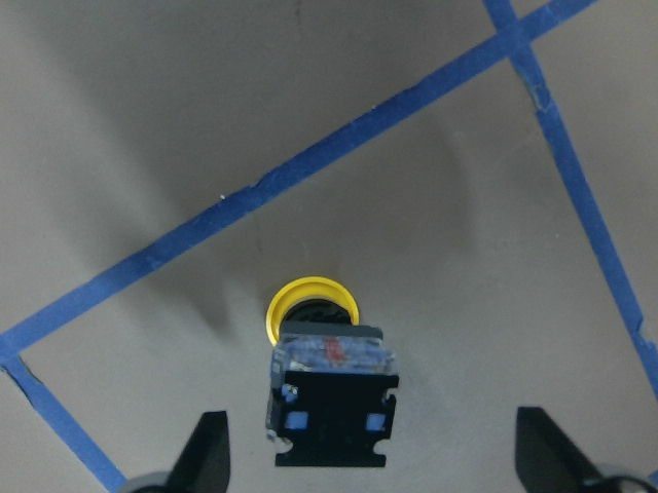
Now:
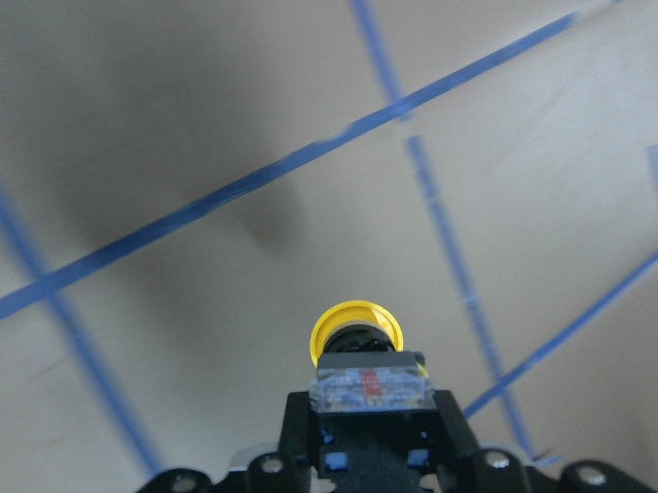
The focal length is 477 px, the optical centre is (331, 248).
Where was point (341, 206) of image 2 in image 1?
out of view
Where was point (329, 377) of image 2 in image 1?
moved
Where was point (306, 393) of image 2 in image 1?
on the gripper
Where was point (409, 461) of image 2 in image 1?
moved
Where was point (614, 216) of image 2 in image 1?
out of view
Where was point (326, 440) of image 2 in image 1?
moved
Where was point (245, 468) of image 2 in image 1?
on the gripper
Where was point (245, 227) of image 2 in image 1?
out of view
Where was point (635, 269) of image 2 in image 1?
out of view
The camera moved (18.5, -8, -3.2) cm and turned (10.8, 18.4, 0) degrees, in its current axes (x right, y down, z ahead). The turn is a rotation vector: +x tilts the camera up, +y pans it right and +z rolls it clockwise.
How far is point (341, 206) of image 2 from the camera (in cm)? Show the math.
Same point in image 1: out of view, so can't triangulate
Depth ≈ 33.6 cm
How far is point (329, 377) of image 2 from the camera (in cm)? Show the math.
Same point in image 1: it moved, so can't triangulate
Depth ≈ 14.7 cm
